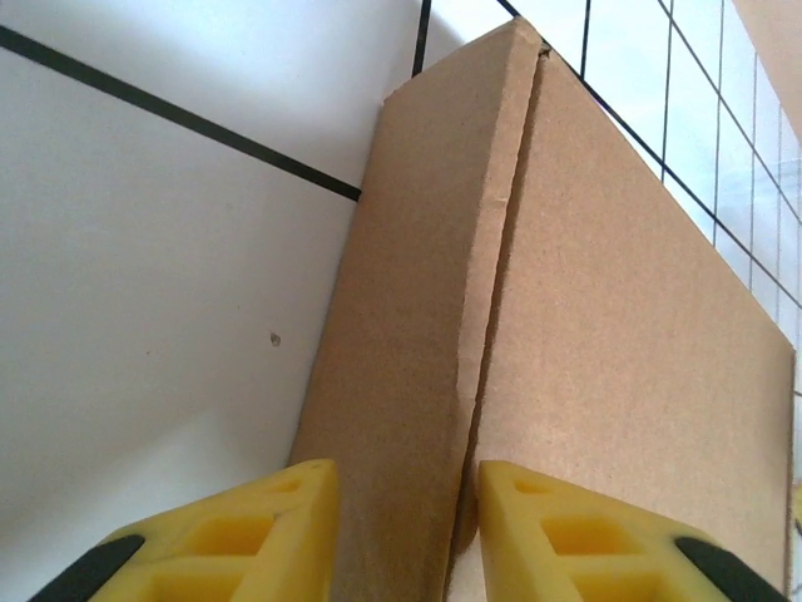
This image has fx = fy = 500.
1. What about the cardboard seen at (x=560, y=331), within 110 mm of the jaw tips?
yes
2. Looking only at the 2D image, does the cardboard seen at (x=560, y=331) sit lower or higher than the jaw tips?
higher
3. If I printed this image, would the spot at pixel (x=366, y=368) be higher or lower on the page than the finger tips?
higher
